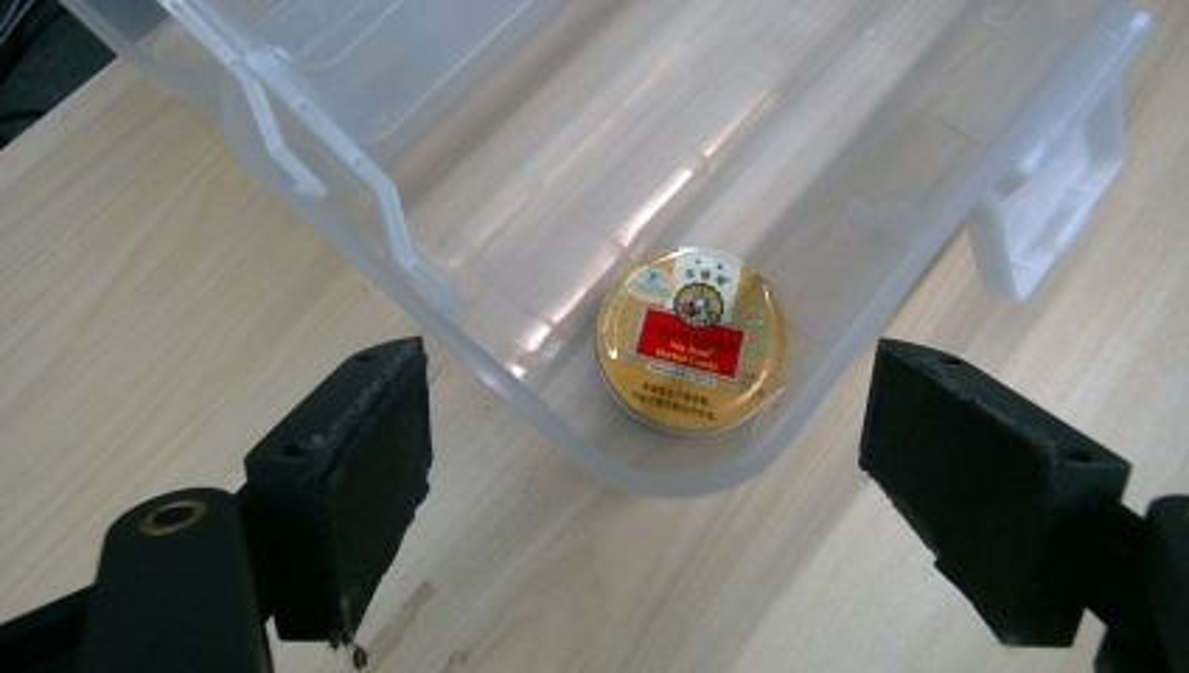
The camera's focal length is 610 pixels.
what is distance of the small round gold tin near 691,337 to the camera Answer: 22.0 cm
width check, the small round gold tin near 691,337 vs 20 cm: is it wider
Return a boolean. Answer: false
